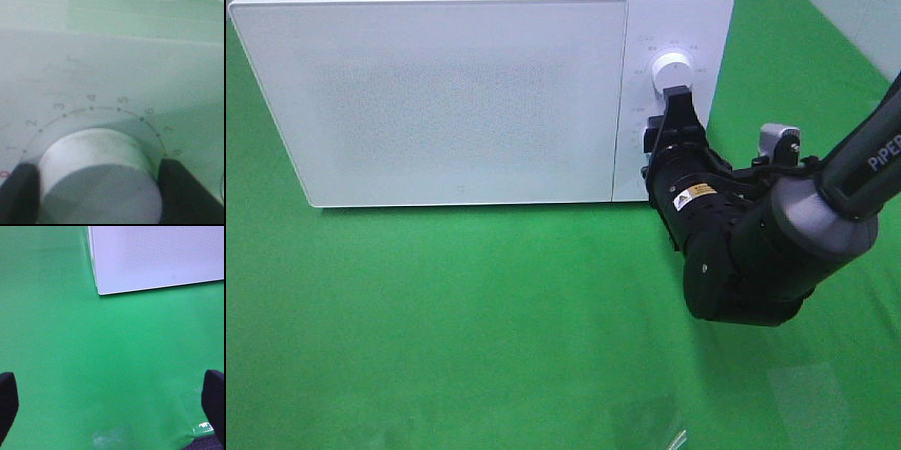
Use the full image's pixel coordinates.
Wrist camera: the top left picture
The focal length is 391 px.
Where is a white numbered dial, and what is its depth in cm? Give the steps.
Location: (100, 193)
Opposite edges: (40, 198), (154, 178)
Apparent size = √((154 - 40)² + (198 - 178)²) = 116 px
Actual size ≈ 3.2 cm
Distance from the camera = focal length · actual size / apparent size = 391 · 3.2 / 116 = 10.8 cm
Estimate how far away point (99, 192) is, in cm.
10.7
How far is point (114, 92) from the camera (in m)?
0.11
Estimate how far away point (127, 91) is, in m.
0.11
